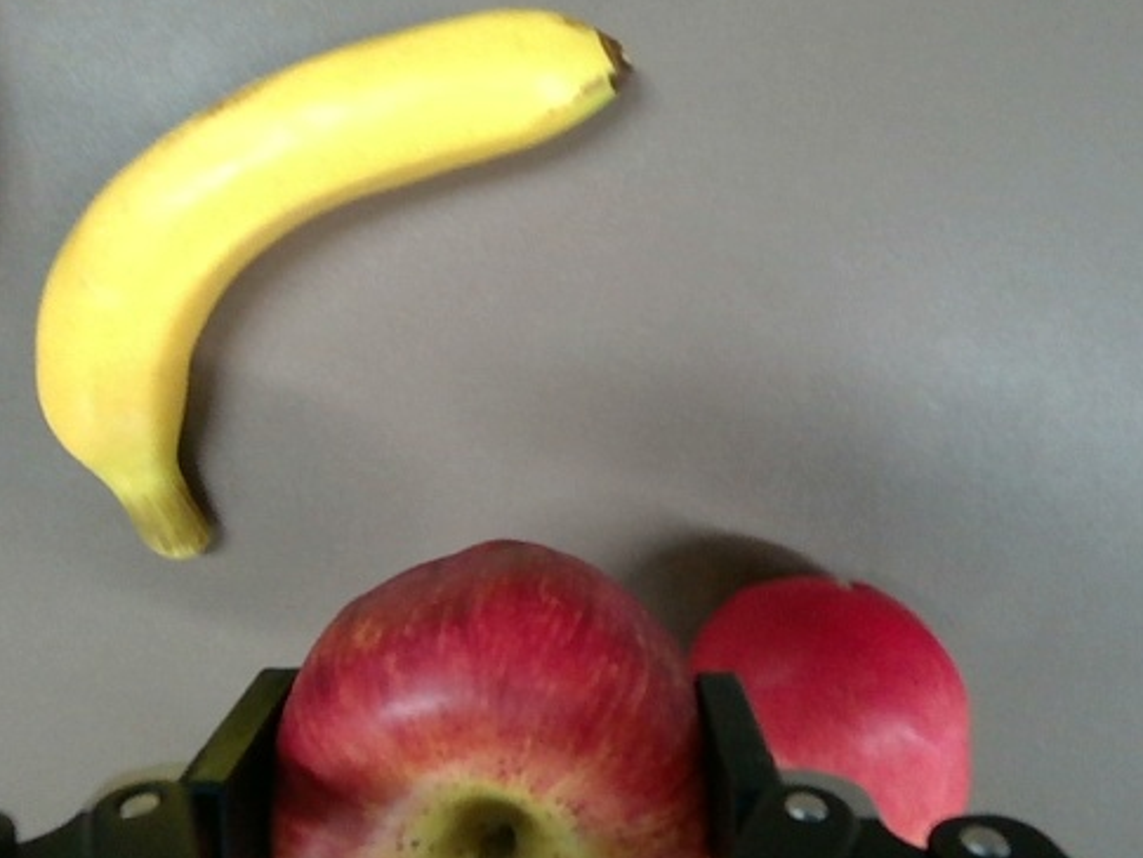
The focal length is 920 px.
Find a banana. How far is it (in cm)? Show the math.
Pixel: (375, 114)
Opposite edges: (74, 456), (472, 15)
Apparent size = √((472 - 74)² + (456 - 15)²) = 594 px
Real size ≈ 15.8 cm
Depth = focal length × real size / apparent size = 920 × 15.8 / 594 = 24.5 cm
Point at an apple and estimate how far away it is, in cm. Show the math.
Pixel: (491, 771)
Opposite edges: (279, 744), (698, 744)
Apparent size = 698 - 279 = 419 px
Real size ≈ 6.1 cm
Depth = focal length × real size / apparent size = 920 × 6.1 / 419 = 13.4 cm
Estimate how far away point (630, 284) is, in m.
0.267
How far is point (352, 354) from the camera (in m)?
0.269
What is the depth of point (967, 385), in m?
0.272
